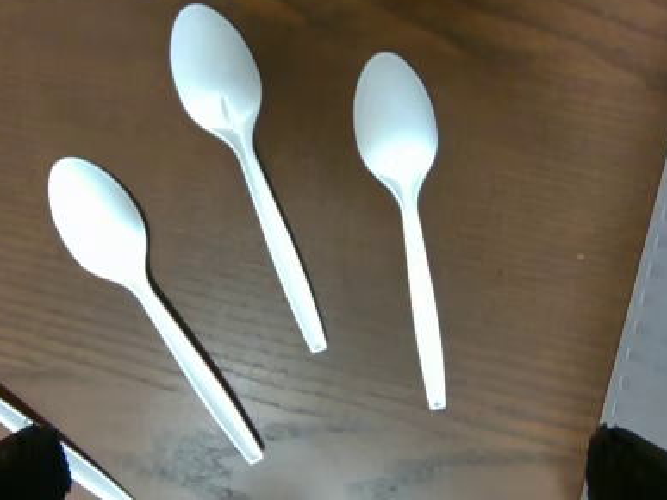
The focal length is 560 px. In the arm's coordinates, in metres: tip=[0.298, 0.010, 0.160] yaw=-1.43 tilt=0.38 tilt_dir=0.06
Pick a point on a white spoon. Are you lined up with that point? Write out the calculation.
White spoon: pixel (393, 112)
Going straight down, the gripper lands at: (304, 304)
Error right in the image ≈ 0.039 m
Error up in the image ≈ 0.089 m
Image right, in the arm's axes = (cos(yaw), sin(yaw)) = (cos(-1.43), sin(-1.43)) = (0.140, -0.990)
Image up, in the arm's axes = (-sin(yaw), cos(yaw)) = (0.990, 0.140)
Move = error right × image right + error up × image up = 0.039 × (0.140, -0.990) + 0.089 × (0.990, 0.140) = (0.094, -0.026) m
Target = tip + move = (0.298, 0.010) + (0.094, -0.026) = (0.392, -0.016) m
Distance to move = √(0.094² + (-0.026)²) = 0.098 m
Lined up (within 0.02 m)? 0.098 ≥ 0.02, so no
